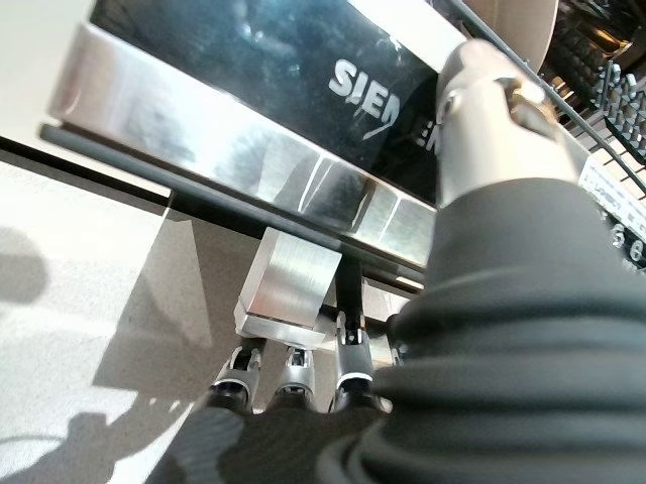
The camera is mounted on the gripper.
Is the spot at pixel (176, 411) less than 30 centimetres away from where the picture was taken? no
